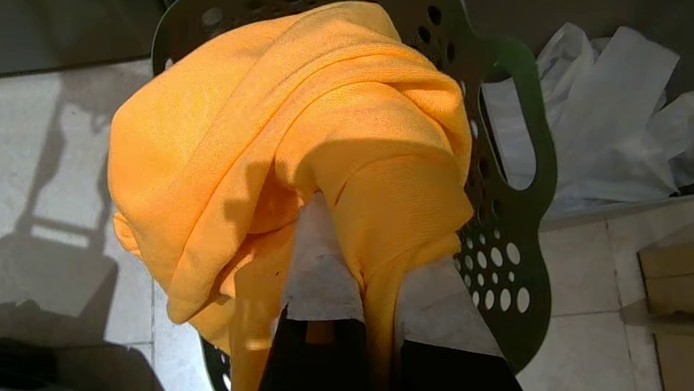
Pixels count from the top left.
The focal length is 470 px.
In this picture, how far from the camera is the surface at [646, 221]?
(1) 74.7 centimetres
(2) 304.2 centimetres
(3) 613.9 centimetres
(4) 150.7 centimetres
1
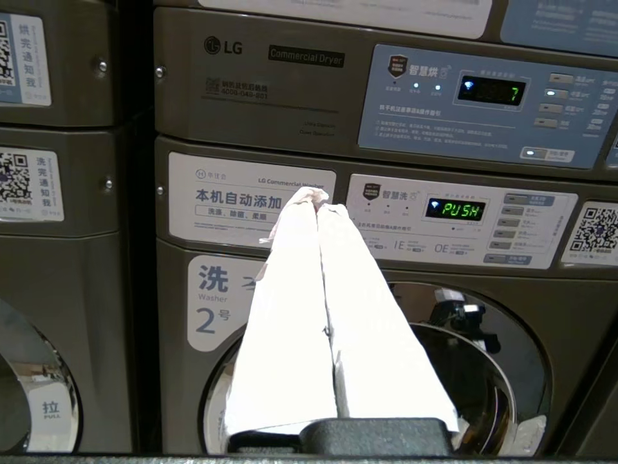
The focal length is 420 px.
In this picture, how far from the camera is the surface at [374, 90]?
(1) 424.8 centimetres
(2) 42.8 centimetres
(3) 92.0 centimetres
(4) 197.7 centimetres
2
